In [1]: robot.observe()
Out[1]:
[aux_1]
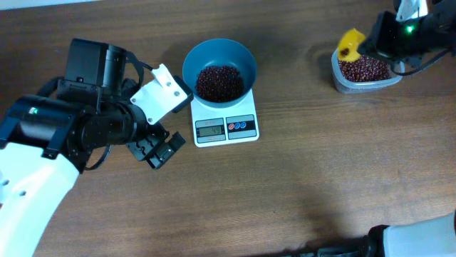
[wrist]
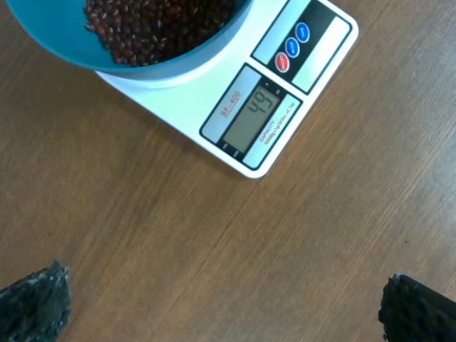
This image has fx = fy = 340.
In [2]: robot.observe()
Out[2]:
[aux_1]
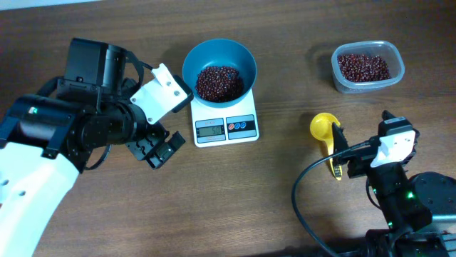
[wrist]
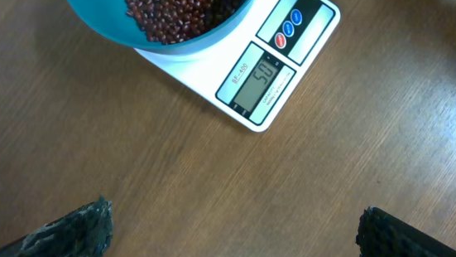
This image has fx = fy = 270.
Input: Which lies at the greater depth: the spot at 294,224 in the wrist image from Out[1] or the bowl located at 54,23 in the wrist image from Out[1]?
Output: I'd go with the spot at 294,224 in the wrist image from Out[1].
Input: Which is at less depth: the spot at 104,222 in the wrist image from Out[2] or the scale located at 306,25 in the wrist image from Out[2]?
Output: The spot at 104,222 in the wrist image from Out[2] is in front.
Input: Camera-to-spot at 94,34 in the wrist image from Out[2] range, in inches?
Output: 12.5 inches or so.
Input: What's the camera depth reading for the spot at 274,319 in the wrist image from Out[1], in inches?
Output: Approximately 10.8 inches.
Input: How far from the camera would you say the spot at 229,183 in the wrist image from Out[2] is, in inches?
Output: The camera is 11.2 inches from the spot at 229,183 in the wrist image from Out[2].
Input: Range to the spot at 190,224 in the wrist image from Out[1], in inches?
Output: It's roughly 11.3 inches from the lens.
